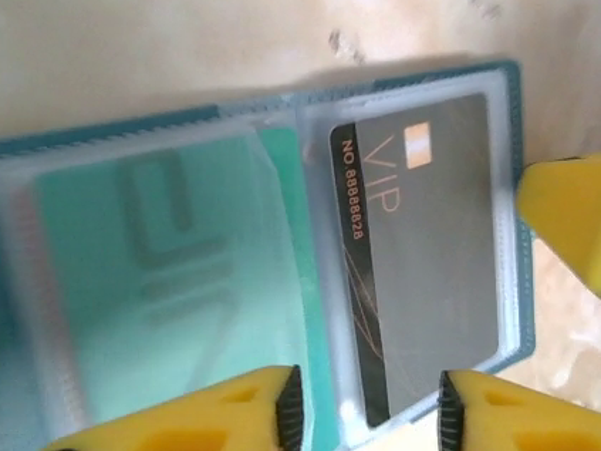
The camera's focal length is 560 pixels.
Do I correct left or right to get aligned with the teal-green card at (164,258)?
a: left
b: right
a: left
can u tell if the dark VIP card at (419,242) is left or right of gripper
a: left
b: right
b: right
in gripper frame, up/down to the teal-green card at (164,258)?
up 0.4 inches
